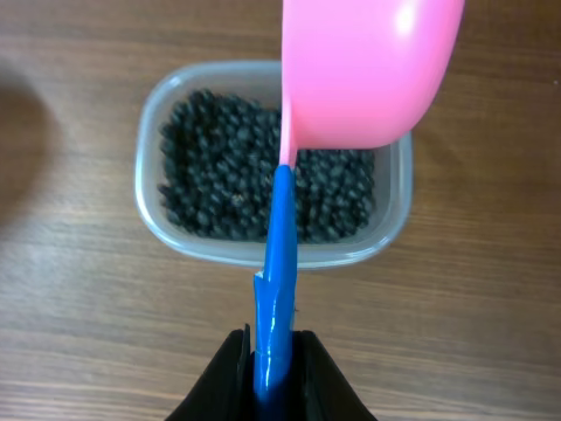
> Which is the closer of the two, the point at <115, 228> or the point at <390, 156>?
The point at <390, 156>.
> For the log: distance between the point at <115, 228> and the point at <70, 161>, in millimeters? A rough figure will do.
65 millimetres.
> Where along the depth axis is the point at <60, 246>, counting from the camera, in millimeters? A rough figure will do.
284 millimetres.
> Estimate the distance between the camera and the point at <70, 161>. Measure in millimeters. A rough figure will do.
293 millimetres.
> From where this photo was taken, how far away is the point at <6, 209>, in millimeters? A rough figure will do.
288 millimetres.
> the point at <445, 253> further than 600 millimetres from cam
No.
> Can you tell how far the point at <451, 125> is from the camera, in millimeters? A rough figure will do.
300 millimetres.
